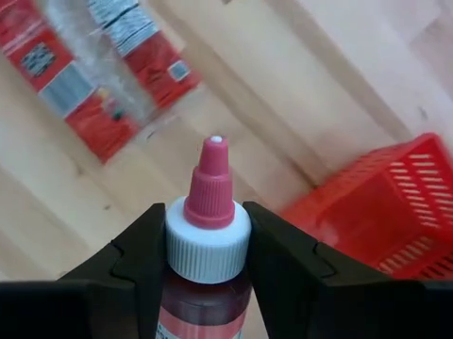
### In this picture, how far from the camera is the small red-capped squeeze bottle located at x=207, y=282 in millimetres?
~90 mm

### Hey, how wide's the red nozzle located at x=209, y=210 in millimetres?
~12 mm

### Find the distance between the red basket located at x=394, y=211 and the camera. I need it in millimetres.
~268 mm

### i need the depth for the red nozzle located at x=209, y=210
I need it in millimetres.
~90 mm

